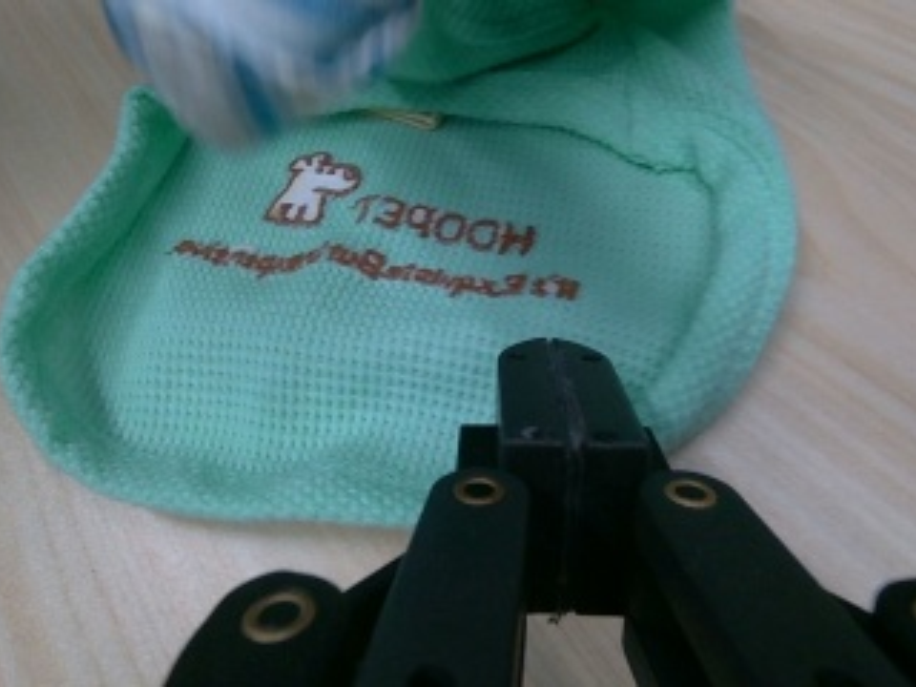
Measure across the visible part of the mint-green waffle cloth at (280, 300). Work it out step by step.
Real size ≈ 17.9 cm
Endpoints: (1, 379), (778, 162)
Apparent size = √((778 - 1)² + (379 - 162)²) = 807 px
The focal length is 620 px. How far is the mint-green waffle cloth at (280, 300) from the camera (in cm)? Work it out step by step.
Depth = focal length · real size / apparent size = 620 · 17.9 / 807 = 13.8 cm
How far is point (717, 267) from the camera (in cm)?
12.2
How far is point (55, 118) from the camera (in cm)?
18.4
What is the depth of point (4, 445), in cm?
13.7
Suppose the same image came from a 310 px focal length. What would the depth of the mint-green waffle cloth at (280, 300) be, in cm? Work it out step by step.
Depth = focal length · real size / apparent size = 310 · 17.9 / 807 = 6.9 cm
